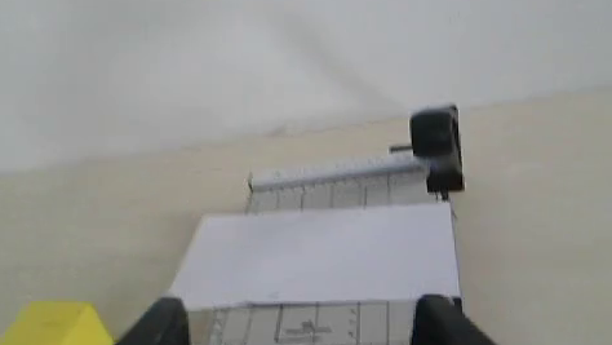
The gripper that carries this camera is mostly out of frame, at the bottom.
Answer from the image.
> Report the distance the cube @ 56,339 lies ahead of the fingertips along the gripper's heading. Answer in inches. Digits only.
11.9
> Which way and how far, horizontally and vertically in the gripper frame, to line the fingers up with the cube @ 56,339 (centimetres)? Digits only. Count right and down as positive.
(-17.9, 21.1)
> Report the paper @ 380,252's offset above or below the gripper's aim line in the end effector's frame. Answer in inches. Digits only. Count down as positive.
6.3
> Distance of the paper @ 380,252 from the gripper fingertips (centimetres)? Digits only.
38.0
